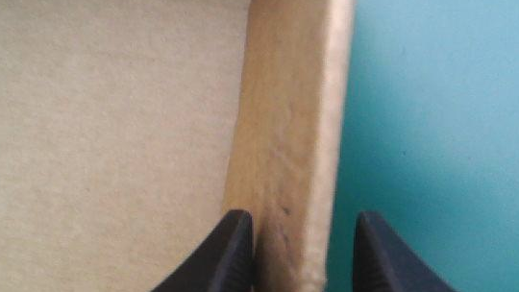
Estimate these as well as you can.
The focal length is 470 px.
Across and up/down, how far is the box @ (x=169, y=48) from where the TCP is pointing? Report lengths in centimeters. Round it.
5 centimetres to the left; 3 centimetres up.
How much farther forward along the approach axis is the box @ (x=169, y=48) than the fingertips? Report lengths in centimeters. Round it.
Around 8 centimetres.
